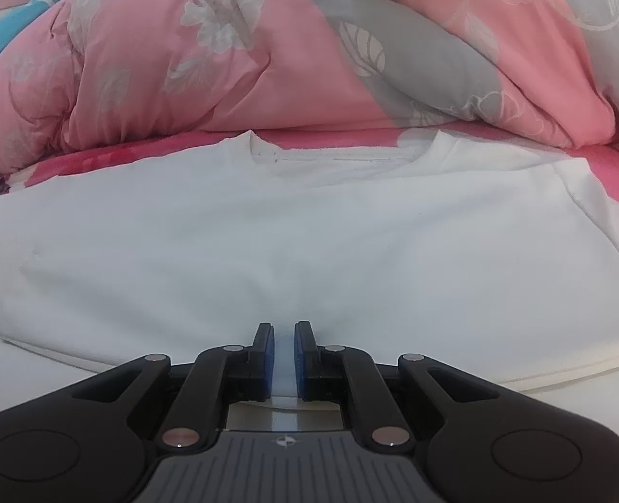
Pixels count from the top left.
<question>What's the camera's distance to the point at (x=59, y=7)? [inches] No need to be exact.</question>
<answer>12</answer>
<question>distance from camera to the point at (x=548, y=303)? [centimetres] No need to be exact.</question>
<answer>14</answer>
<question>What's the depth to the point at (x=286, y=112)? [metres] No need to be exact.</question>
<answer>0.32</answer>
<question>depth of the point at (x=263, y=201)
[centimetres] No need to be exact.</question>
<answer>23</answer>
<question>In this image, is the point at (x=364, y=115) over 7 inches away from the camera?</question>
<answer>yes</answer>
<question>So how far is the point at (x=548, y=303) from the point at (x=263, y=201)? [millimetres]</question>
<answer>178</answer>
